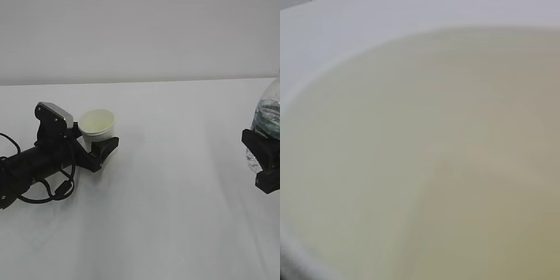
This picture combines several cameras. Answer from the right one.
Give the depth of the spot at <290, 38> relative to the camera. 0.301 m
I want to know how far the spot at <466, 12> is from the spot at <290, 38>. 0.099 m
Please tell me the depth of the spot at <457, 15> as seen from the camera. 0.313 m
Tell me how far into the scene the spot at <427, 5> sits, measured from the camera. 0.328 m
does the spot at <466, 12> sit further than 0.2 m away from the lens Yep
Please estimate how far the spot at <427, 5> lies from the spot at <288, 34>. 0.082 m
